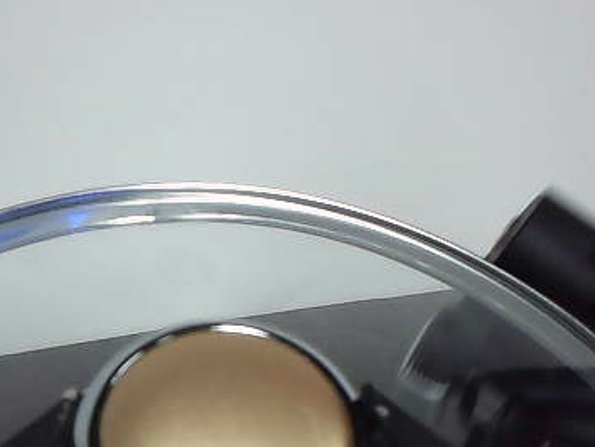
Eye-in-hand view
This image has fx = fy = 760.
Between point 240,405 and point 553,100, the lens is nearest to point 240,405.
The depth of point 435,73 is nine hundred five millimetres.
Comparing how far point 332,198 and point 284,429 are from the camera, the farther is point 332,198.
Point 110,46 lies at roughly seven hundred forty-six millimetres from the camera.
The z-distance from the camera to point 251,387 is one hundred six millimetres.
